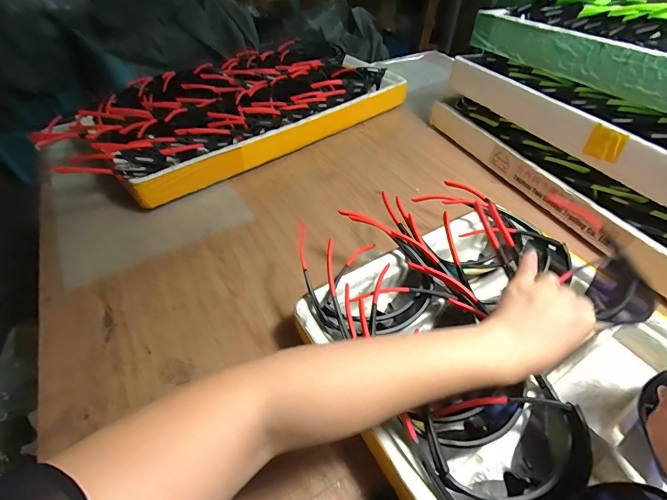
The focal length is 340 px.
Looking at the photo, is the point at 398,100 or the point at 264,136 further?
the point at 398,100

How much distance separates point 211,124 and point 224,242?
0.863 feet

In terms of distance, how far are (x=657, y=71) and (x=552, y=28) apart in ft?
0.583

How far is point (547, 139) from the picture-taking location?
0.586m

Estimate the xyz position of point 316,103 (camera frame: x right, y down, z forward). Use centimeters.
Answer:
(-3.7, -32.4, 74.9)

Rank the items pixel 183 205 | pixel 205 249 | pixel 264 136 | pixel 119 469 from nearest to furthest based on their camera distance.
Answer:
1. pixel 119 469
2. pixel 205 249
3. pixel 183 205
4. pixel 264 136

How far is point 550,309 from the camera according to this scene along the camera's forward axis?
280 millimetres

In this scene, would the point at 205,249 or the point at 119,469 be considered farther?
the point at 205,249

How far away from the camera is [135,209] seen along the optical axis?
579mm

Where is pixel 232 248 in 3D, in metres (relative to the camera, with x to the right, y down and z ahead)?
(-0.157, -0.002, 0.528)

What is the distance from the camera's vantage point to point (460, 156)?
75.1 centimetres

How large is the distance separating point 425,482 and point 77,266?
1.783ft

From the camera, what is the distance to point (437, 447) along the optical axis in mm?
288

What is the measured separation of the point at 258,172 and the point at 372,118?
0.351 m

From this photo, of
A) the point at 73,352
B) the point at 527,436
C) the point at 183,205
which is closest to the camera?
the point at 527,436

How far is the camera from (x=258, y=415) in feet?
0.675

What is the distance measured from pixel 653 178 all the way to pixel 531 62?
0.904 ft

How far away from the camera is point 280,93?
31.96 inches

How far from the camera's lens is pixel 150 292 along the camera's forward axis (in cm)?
47.8

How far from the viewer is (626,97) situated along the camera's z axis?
0.469m

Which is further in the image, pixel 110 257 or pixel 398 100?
pixel 398 100

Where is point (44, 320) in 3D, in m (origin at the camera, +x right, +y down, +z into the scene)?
(-0.377, 0.093, 0.442)

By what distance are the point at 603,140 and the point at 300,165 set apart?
516 mm
